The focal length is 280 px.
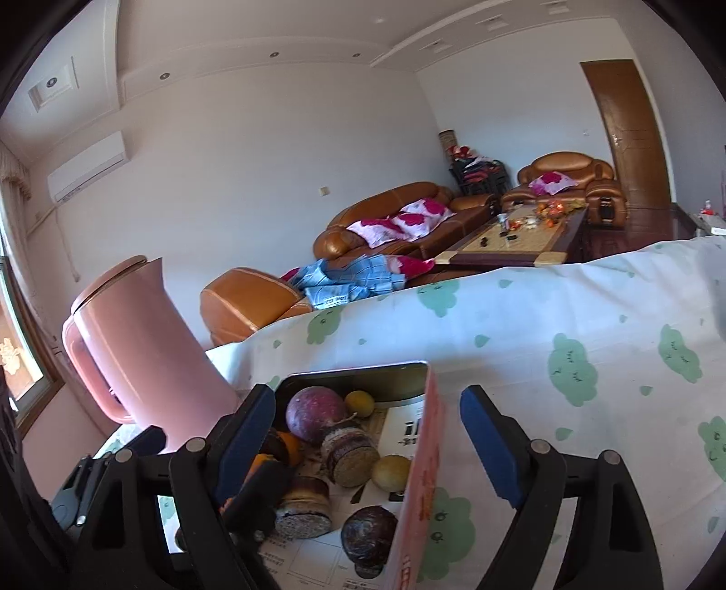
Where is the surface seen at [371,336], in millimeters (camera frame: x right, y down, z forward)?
(6, 24, 286)

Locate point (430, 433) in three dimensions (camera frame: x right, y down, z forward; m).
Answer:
(0.041, 0.076, 0.162)

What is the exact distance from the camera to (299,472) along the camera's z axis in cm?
20.1

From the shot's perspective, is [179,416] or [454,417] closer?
[454,417]

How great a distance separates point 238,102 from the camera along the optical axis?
1.961m

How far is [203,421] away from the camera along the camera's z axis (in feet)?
0.836

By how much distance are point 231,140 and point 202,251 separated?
1.101m

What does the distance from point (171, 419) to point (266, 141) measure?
9.163 ft

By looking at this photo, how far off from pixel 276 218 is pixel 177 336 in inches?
95.56

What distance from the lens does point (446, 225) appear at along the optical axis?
2572 mm

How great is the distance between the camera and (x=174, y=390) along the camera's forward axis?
23.9 cm

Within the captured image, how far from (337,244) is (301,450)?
2370 mm

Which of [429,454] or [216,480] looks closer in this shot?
[216,480]

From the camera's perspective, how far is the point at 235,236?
219.2 cm

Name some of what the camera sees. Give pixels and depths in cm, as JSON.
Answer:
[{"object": "tin", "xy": [420, 457], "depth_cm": 13.7}]

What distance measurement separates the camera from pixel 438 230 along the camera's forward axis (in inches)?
97.09

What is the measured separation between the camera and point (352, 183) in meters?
2.880

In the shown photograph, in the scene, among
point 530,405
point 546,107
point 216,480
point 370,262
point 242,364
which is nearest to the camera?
point 216,480
